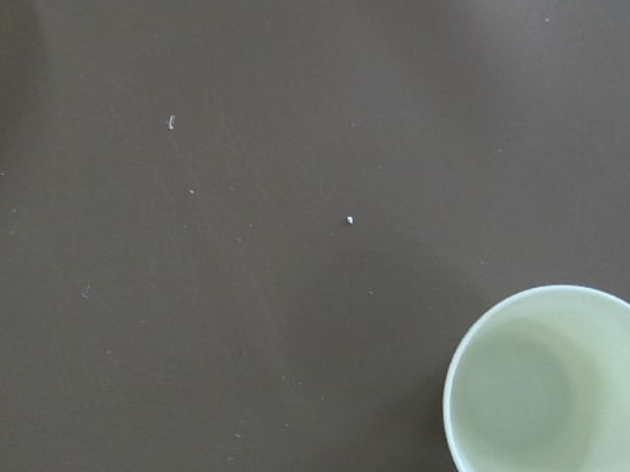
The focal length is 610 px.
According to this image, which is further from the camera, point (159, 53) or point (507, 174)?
point (159, 53)

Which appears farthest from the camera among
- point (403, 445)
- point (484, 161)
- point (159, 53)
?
point (159, 53)

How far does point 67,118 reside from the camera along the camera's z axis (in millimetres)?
308

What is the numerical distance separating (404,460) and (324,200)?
121mm

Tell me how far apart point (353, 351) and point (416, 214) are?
69 millimetres

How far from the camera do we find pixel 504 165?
281 millimetres

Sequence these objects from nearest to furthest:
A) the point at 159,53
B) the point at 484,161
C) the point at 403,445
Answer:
the point at 403,445, the point at 484,161, the point at 159,53

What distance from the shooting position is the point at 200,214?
0.958 feet

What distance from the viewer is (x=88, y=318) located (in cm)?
28.8

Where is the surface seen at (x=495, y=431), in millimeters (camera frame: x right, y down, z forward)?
(77, 84, 257)

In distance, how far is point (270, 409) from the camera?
0.890 ft

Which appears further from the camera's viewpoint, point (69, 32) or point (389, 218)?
point (69, 32)

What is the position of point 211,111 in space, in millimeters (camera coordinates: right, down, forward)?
(-50, -61, 301)

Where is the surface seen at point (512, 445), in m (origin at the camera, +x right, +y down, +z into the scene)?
(0.084, 0.089, 0.254)

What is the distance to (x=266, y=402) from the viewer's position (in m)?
0.272

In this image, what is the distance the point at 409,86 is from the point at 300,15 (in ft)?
0.217

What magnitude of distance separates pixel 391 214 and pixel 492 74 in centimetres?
8.5

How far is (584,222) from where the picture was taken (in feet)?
0.891

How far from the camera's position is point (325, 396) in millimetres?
270

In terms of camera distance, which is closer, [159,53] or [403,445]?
[403,445]

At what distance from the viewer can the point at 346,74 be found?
11.73 inches

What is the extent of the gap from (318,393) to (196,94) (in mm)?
155

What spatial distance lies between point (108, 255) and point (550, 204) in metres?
0.206
